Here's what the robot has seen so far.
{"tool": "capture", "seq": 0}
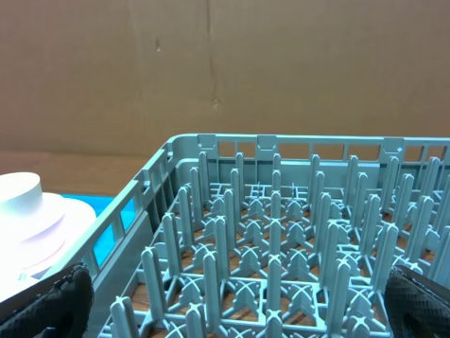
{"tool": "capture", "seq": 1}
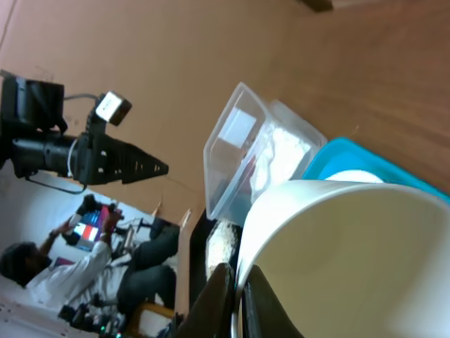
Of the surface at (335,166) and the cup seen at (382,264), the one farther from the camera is the surface at (335,166).
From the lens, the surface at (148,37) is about eighty-three centimetres away.
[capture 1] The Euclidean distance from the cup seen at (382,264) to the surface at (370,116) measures thirty centimetres.
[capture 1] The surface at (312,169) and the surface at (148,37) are sixty-three centimetres apart.
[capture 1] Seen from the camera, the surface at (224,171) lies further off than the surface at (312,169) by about nineteen centimetres.
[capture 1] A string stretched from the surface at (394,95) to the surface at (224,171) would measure thirty-four centimetres.
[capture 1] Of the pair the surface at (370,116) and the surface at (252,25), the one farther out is the surface at (252,25).
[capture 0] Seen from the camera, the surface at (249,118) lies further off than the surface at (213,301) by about thirty-three centimetres.
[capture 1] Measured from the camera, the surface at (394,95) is thirty-six centimetres away.
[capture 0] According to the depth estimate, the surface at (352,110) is fifty-five centimetres from the camera.
